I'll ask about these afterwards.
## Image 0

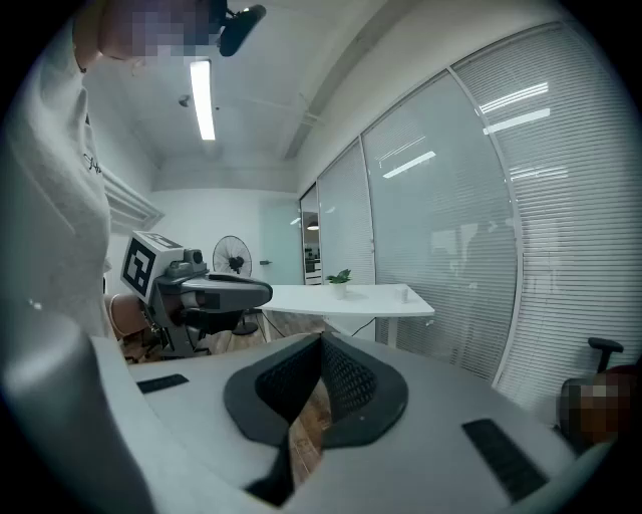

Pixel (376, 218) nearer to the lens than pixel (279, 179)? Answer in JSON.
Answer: {"value": true}
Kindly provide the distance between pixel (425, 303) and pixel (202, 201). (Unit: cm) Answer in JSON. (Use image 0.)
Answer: {"value_cm": 346}
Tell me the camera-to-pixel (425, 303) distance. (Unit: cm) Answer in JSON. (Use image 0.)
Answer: {"value_cm": 64}
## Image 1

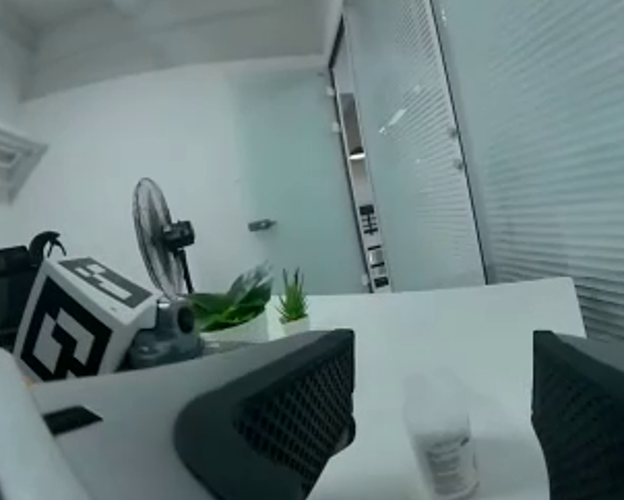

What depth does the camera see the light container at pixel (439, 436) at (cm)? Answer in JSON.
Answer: {"value_cm": 20}
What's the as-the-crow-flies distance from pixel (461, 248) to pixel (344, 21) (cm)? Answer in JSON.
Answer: {"value_cm": 174}
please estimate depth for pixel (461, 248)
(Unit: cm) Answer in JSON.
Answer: {"value_cm": 89}
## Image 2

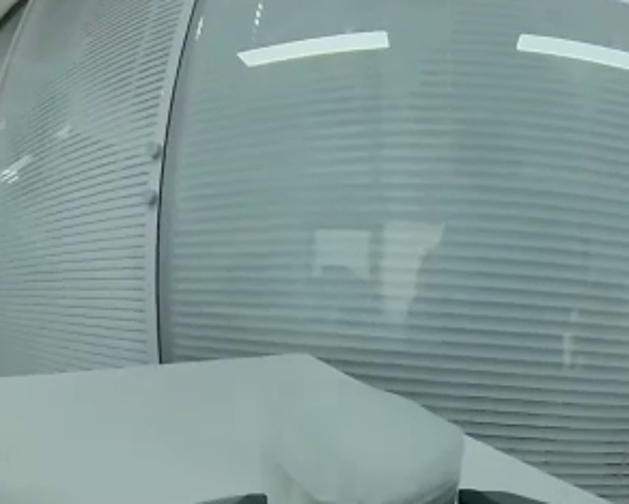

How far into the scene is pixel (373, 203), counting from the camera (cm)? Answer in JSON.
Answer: {"value_cm": 52}
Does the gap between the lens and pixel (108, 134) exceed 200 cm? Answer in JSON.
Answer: {"value": false}
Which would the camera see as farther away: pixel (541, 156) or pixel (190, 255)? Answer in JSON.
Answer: {"value": "pixel (190, 255)"}
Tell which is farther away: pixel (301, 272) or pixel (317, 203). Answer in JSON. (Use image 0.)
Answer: {"value": "pixel (301, 272)"}
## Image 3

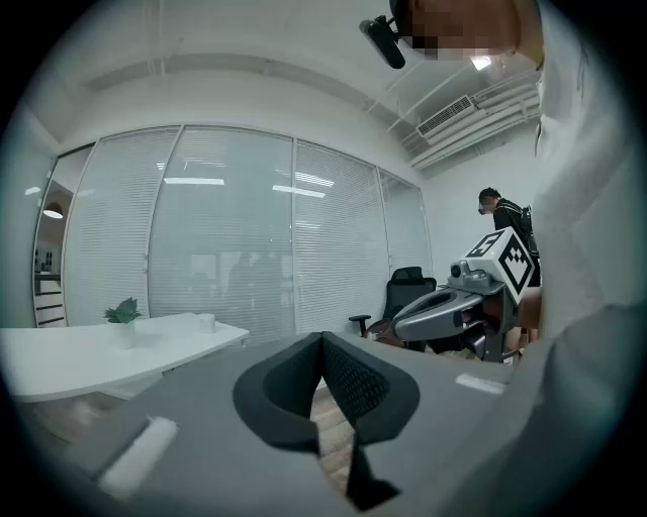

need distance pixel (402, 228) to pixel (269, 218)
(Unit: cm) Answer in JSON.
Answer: {"value_cm": 165}
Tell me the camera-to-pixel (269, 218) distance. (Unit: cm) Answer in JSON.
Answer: {"value_cm": 112}
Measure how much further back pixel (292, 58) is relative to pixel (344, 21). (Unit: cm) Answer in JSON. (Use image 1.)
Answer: {"value_cm": 85}
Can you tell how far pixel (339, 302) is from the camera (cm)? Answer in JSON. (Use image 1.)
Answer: {"value_cm": 78}
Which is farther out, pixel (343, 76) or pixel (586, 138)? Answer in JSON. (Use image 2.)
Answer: {"value": "pixel (343, 76)"}
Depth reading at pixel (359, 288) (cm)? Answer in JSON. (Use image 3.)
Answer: {"value_cm": 142}
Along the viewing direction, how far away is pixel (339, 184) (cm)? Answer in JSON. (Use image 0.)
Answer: {"value_cm": 181}
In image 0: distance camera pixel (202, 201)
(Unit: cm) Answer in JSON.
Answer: {"value_cm": 230}
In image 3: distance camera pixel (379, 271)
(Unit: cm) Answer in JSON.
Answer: {"value_cm": 157}
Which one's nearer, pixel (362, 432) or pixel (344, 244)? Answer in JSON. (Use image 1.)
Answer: {"value": "pixel (362, 432)"}
